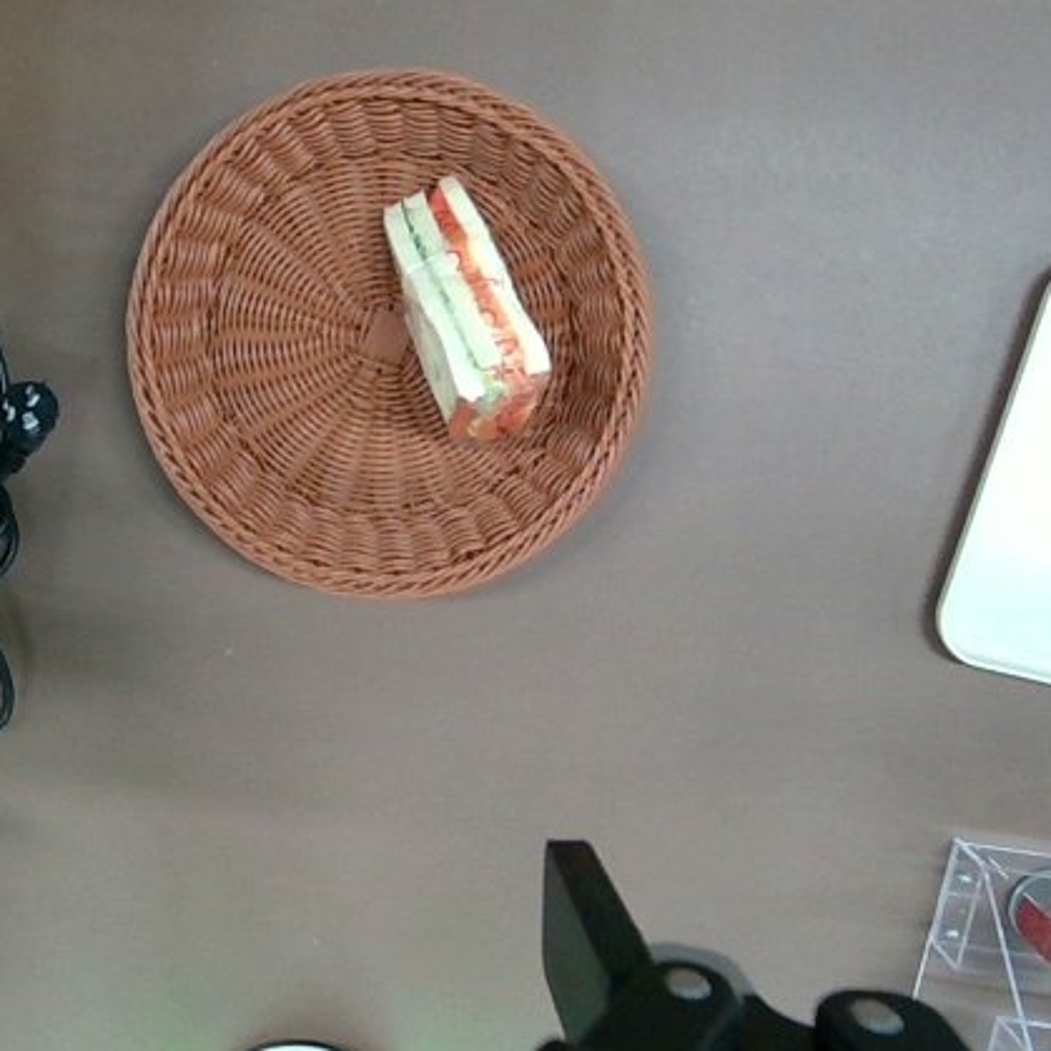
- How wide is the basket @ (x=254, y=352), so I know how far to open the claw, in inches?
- roughly 11.5 in
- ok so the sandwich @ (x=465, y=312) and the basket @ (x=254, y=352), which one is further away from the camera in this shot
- The basket, by depth.
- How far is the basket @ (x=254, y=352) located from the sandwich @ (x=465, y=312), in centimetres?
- Approximately 14.9 cm.
